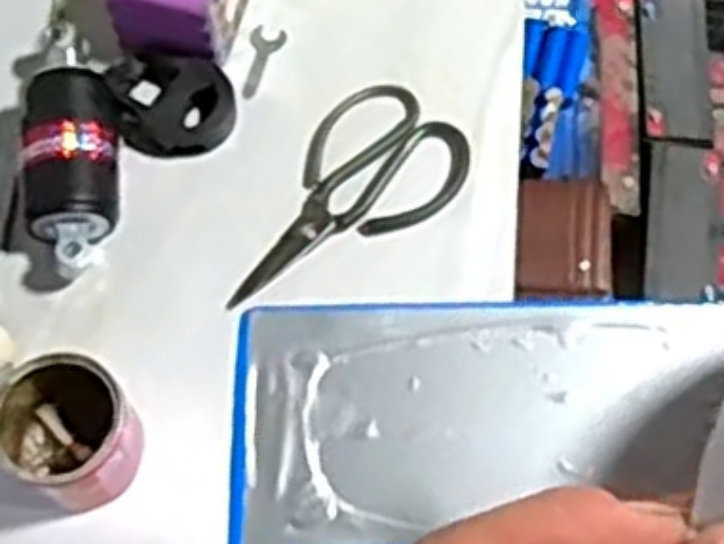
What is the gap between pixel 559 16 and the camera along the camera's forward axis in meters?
1.014

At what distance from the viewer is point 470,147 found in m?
0.735

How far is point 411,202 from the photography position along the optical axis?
0.727 m

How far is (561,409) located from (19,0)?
1.891ft

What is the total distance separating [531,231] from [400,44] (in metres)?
0.203

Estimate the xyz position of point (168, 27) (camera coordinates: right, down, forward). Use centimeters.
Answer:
(-11.5, -14.5, 72.6)

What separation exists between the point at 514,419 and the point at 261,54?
0.499 meters

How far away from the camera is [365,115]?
29.45 inches

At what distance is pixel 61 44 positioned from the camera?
72.9 cm

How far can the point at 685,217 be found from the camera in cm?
116.9

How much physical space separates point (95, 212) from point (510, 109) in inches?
10.06

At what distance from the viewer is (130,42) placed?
29.27 inches

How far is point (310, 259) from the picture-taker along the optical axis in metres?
0.715

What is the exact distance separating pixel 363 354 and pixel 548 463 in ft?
0.175

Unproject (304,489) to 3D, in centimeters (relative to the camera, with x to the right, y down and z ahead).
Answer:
(-1.3, 5.2, 30.5)

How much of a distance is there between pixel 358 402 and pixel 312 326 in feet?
0.075

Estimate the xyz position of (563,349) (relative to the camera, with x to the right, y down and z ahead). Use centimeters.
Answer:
(5.2, 2.0, 31.7)

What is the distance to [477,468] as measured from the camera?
306 mm
